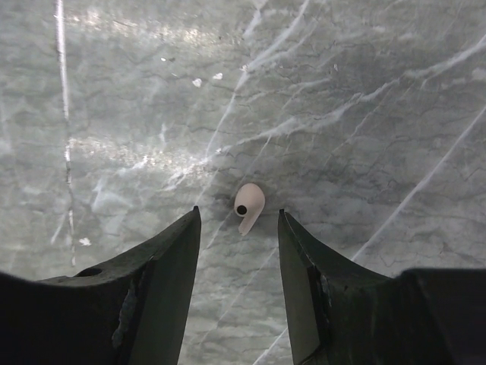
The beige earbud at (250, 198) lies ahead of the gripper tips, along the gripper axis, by 1 centimeter.
